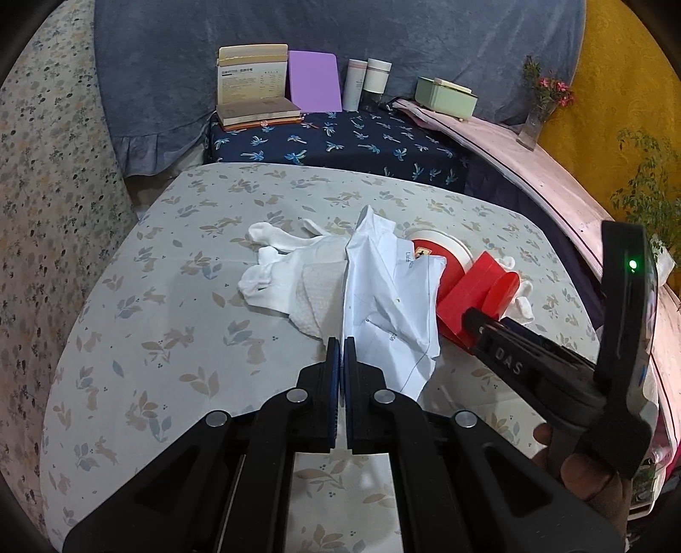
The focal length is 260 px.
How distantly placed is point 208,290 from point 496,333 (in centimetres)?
22.8

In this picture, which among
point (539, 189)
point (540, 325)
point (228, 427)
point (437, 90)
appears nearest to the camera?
point (228, 427)

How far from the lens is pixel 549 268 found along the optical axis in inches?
12.71

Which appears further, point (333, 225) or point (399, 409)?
point (333, 225)

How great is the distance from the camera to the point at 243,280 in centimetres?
21.5

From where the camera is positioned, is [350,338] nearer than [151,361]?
Yes

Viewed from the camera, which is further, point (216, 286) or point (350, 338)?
point (216, 286)

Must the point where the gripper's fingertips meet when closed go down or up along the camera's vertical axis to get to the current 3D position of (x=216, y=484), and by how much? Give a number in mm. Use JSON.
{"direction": "down", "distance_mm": 16}

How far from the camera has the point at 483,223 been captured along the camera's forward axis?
35.8 centimetres

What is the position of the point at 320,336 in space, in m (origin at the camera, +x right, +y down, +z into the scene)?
(-0.016, 0.046, 0.199)

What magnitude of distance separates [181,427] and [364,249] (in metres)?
0.18

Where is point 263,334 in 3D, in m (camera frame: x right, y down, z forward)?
(-0.062, 0.046, 0.200)

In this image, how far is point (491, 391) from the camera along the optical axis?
189 millimetres

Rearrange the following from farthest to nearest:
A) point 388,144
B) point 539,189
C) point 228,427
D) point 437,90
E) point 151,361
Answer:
point 437,90
point 388,144
point 539,189
point 151,361
point 228,427

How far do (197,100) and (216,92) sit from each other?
2.38 inches

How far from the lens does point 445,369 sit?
7.85 inches

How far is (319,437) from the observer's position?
64 millimetres

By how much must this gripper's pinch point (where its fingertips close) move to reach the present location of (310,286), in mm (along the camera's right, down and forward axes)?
(-23, -27, 72)

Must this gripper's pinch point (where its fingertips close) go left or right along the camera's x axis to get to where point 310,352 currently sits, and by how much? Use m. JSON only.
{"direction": "left", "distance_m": 0.023}

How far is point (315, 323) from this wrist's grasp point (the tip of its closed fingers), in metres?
0.07

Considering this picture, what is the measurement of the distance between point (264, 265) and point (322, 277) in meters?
0.07

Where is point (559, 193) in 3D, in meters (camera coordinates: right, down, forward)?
(0.620, -0.236, 0.521)

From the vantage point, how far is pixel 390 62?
67.1 centimetres

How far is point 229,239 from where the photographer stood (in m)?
0.27

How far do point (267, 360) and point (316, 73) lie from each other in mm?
825

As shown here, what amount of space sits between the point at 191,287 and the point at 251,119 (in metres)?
0.51

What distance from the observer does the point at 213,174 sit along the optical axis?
0.36m
